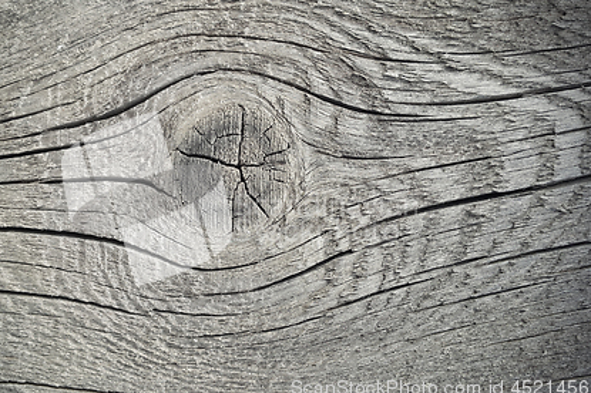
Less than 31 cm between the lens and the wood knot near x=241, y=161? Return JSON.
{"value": true}
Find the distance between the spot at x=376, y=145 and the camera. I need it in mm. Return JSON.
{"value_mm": 210}
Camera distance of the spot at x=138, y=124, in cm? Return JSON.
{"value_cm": 20.8}
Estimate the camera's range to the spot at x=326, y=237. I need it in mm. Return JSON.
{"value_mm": 214}
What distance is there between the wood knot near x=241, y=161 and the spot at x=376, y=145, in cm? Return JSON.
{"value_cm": 3.5}
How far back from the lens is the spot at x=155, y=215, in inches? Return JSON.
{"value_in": 8.4}
